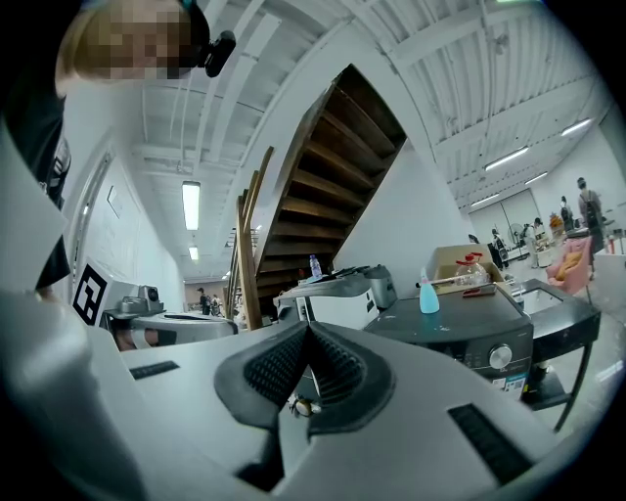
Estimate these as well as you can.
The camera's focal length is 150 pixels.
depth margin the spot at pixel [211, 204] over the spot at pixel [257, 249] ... 0.5m
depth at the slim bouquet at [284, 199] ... not in view
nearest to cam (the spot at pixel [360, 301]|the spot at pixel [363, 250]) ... the spot at pixel [360, 301]
